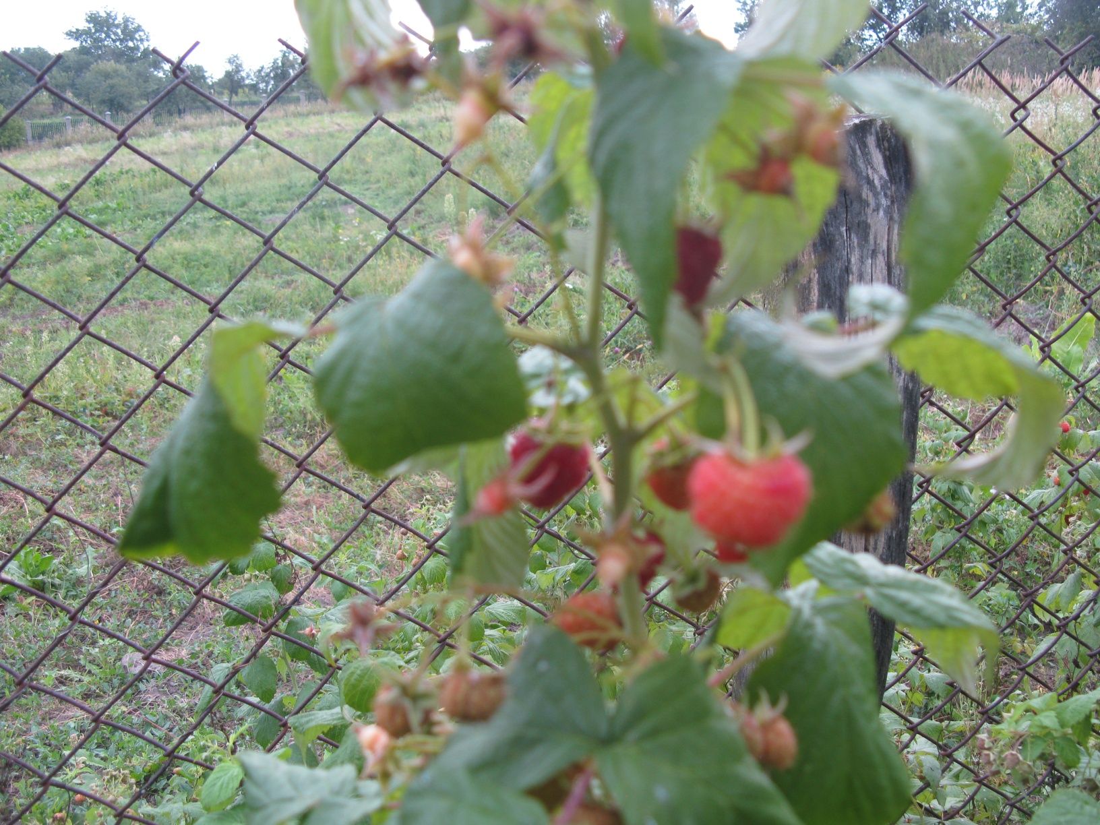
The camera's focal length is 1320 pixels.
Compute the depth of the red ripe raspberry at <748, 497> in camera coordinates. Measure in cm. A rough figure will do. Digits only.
21

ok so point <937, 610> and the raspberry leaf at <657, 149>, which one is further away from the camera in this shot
point <937, 610>

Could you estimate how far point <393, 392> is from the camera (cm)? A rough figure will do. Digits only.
23

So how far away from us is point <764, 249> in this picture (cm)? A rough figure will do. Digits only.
25

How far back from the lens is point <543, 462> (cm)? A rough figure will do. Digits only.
25

